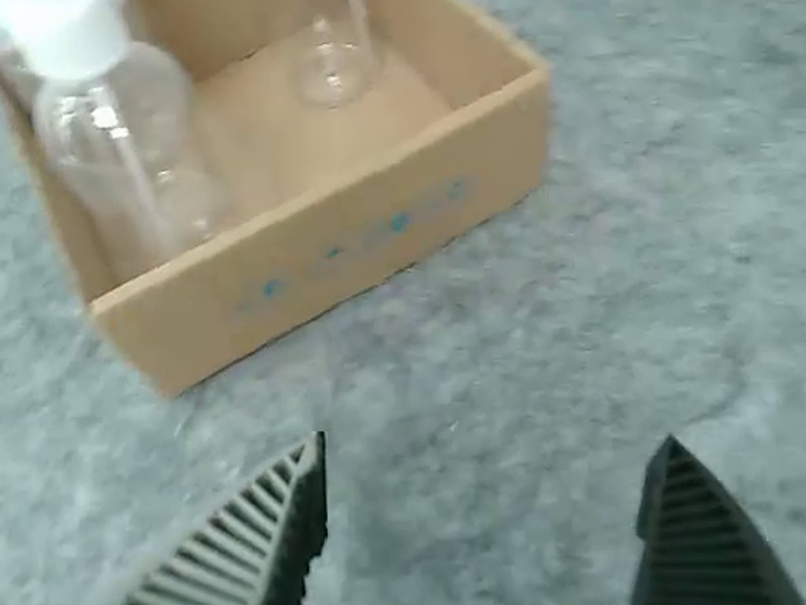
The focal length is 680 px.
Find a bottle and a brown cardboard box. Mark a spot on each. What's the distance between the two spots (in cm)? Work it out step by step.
Bottle: at (334, 67), depth ≈ 31.1 cm
Brown cardboard box: at (364, 185), depth ≈ 20.4 cm
Difference in the image plane ≈ 7.9 cm
Depth difference = 31.1 − 20.4 = 10.7 cm
Distance = √(difference in the image plane² + depth difference²) = √(7.9² + 10.7²) = 13.3 cm
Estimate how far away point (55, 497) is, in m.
0.212
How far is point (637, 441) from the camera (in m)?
0.193
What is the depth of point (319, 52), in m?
0.318
